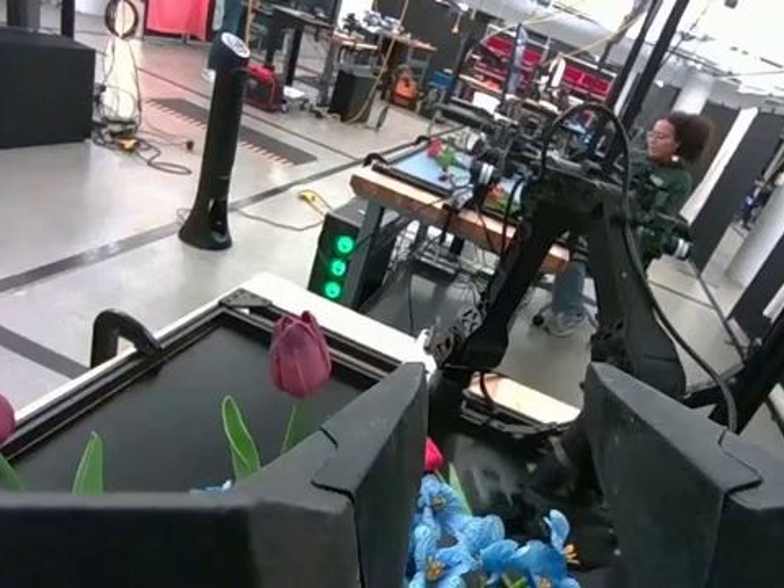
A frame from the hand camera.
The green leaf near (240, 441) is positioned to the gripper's left.
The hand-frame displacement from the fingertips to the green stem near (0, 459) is 23.3 centimetres to the left, 10.3 centimetres down and 11.2 centimetres forward.
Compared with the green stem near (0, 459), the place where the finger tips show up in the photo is higher.
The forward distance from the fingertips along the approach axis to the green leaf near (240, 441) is 18.2 centimetres.
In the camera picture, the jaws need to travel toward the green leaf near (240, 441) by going down.
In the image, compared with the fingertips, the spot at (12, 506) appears lower.
